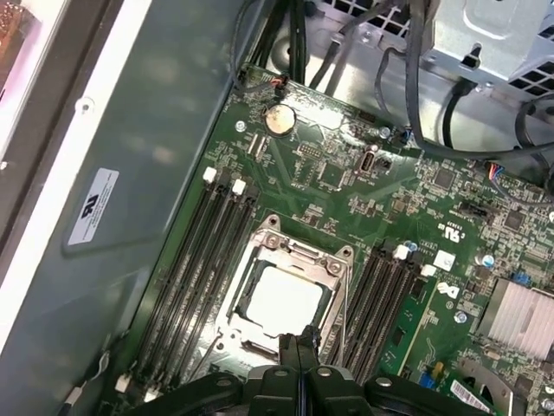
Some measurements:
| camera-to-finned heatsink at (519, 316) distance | 23.2 centimeters |
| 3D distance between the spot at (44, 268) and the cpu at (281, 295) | 16.1 centimeters |
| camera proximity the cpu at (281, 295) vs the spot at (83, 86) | The spot at (83, 86) |
